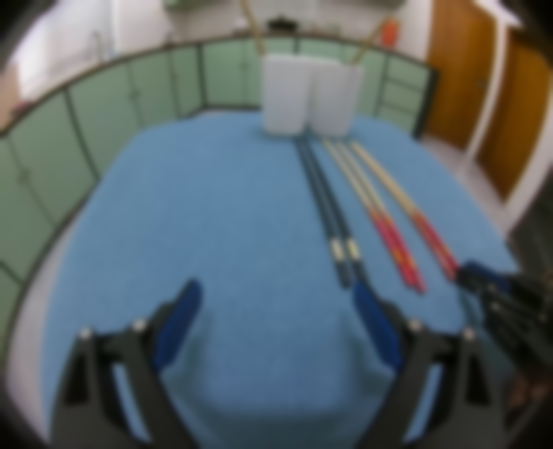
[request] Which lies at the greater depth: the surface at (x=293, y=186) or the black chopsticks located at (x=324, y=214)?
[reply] The surface at (x=293, y=186) is further.
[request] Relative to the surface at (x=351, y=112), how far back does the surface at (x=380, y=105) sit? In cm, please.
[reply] by 114 cm
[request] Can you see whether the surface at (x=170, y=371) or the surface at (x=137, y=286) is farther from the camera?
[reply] I'd go with the surface at (x=137, y=286).
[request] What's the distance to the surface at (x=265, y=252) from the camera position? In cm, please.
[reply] I'd say 17 cm.
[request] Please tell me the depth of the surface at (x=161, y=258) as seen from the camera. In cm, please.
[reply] Approximately 16 cm.
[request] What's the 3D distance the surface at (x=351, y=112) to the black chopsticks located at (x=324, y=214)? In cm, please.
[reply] roughly 20 cm
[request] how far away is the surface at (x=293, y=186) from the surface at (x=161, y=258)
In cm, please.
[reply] Estimated: 15 cm.
